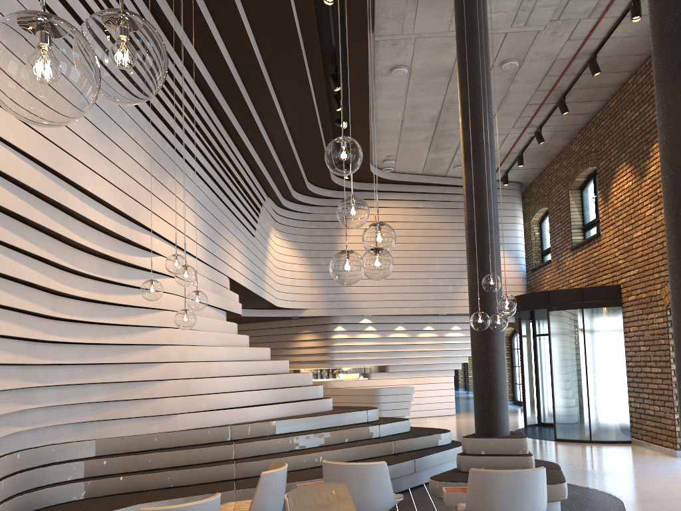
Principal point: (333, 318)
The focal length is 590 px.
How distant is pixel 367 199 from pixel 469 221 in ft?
26.9

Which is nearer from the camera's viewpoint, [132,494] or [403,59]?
[132,494]

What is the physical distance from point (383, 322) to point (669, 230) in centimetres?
1260

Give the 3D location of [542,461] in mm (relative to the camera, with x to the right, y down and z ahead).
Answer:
(2405, 1641, 6758)

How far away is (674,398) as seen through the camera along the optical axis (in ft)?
28.7

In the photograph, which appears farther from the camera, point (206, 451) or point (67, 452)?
point (206, 451)

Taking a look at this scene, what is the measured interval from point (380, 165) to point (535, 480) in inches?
421

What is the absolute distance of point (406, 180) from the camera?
14367mm

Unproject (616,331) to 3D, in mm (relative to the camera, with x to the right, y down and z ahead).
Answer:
(4980, 212, 10338)

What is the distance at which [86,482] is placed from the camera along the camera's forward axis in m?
5.42

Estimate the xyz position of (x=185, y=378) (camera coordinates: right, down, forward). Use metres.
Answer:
(-1.72, 0.69, 6.80)

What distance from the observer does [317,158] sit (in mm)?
12091

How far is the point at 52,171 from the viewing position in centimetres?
392

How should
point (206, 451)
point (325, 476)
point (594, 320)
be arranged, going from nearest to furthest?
point (325, 476) < point (206, 451) < point (594, 320)

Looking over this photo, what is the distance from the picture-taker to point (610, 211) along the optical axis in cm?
1068

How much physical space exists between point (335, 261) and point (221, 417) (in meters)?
4.22

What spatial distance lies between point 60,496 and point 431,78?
8.10m

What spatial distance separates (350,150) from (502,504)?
2.87m

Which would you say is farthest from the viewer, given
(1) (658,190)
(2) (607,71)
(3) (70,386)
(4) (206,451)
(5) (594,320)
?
(5) (594,320)

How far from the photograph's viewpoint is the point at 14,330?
3948mm

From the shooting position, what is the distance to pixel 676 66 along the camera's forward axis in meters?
2.21

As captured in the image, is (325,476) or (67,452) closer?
(325,476)

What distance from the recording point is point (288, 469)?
21.2 feet
